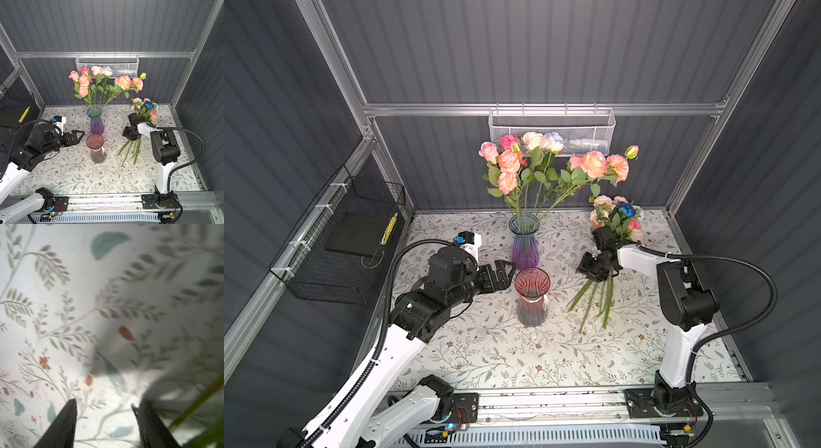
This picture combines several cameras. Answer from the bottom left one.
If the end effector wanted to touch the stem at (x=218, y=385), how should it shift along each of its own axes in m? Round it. 0.06 m right, then 0.03 m up, then 0.01 m back
